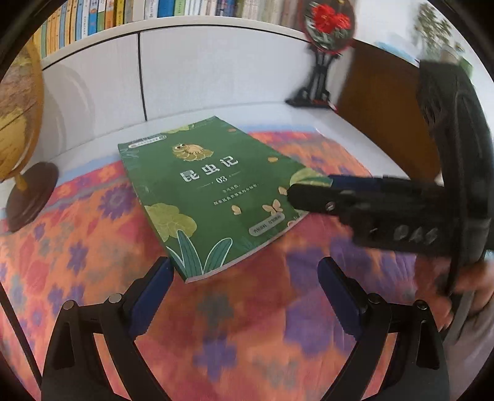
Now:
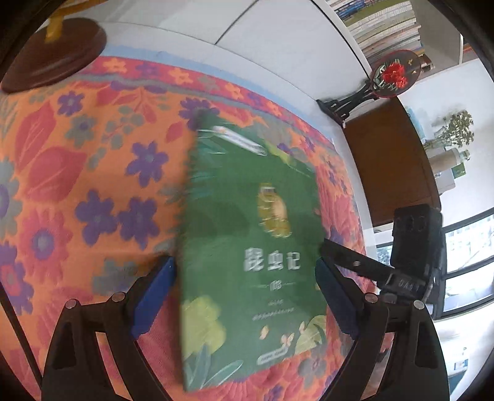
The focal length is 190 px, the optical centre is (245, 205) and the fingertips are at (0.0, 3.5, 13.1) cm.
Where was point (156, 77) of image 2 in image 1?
[88, 185]
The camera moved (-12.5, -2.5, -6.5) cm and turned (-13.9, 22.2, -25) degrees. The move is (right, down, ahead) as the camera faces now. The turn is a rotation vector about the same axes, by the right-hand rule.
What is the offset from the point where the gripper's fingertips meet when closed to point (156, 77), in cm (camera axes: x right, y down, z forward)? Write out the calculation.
In image 1: (88, 185)
Lens distortion: too large to triangulate
Estimated depth ~ 14.0 cm
Right of the camera ~ -8.7 cm
Down from the camera ~ -12.7 cm
From the fingertips = (right, down, depth) - fingertips = (-8.7, -12.7, 14.0) - (0.0, 3.5, 13.1) = (-8.7, -16.2, 0.9) cm
Would the fingertips close on that exact spot? no
